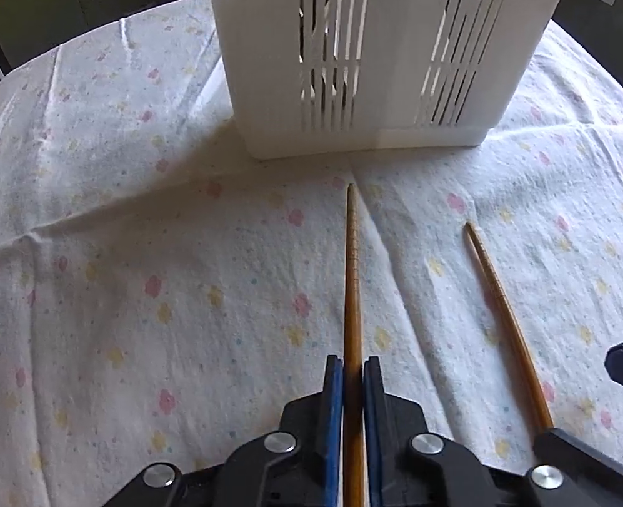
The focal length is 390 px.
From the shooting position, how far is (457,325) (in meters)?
0.15

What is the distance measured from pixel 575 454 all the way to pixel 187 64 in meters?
0.30

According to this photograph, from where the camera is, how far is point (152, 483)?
0.209 feet

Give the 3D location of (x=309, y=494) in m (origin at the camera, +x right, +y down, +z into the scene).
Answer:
(-0.002, 0.049, 0.068)

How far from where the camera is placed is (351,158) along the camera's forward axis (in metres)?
0.19

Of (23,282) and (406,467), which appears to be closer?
(406,467)

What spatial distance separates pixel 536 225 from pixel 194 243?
6.69 inches

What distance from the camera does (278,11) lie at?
118mm

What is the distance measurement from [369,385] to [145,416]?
0.313 ft

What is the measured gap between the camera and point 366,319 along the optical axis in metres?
0.15

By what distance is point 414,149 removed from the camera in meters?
0.20

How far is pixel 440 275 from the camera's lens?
0.16 meters

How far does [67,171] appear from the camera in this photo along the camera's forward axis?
19.8 cm

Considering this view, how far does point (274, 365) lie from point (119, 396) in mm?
69

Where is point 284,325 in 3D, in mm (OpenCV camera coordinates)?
(-11, 29, 153)

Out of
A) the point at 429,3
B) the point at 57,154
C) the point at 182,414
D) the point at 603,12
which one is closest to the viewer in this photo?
the point at 429,3

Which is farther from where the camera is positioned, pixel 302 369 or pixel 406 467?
pixel 302 369

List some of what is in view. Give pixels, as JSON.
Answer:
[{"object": "long wooden chopstick", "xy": [352, 291]}]
